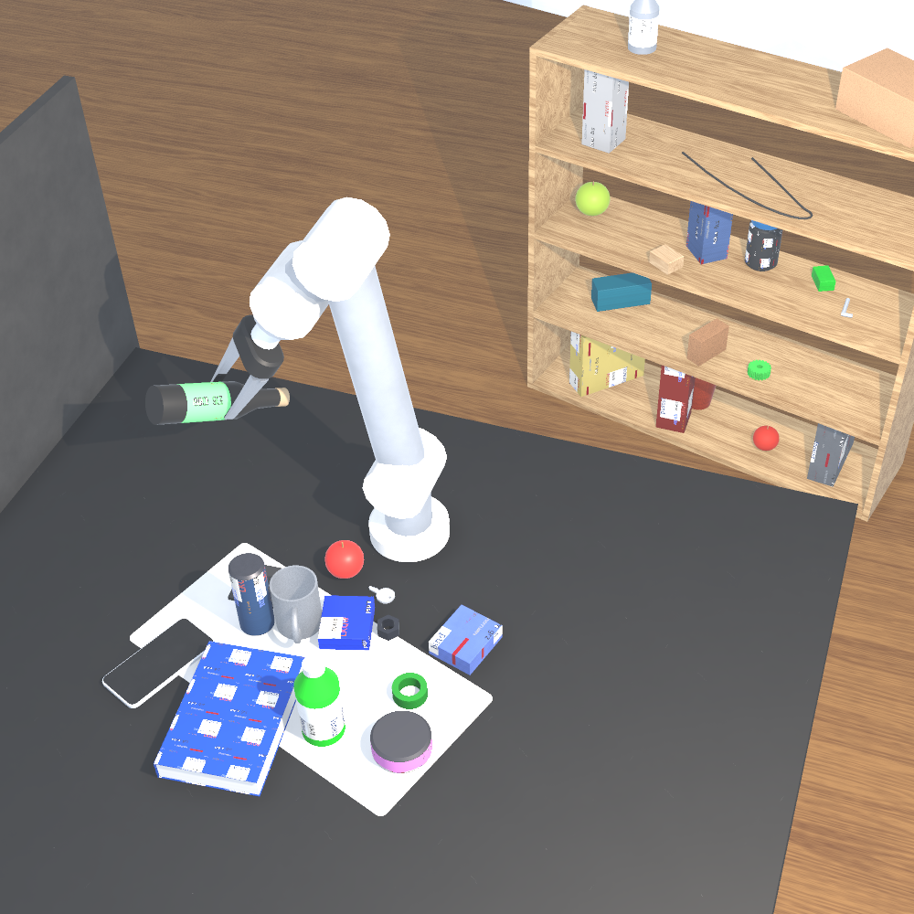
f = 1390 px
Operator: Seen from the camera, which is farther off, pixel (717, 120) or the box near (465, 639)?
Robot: pixel (717, 120)
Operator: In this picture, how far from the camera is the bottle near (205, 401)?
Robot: about 2.12 m
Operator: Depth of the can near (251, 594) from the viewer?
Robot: about 2.02 m
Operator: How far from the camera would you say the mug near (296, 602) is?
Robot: about 2.02 m
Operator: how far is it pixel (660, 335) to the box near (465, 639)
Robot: about 1.41 m
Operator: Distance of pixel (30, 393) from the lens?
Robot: about 2.30 m
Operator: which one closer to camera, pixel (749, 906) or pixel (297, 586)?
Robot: pixel (749, 906)
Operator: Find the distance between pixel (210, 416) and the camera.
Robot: about 2.14 m
